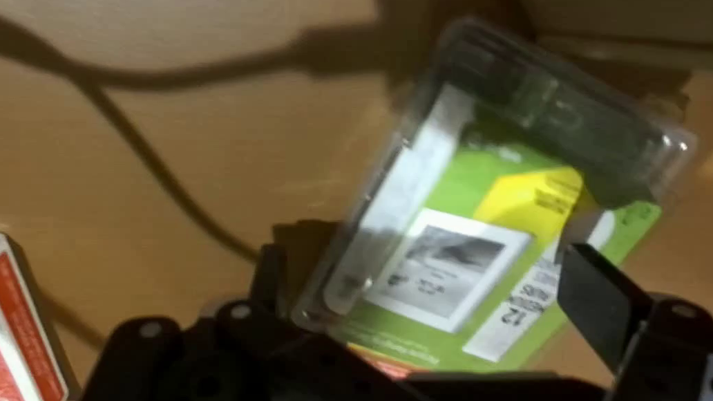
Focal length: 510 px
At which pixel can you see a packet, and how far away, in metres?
column 488, row 191, 0.158 metres

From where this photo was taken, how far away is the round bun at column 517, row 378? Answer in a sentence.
I don't see any round bun in this image.

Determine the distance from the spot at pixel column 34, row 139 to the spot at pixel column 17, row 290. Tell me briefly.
Around 0.064 metres, point to point.

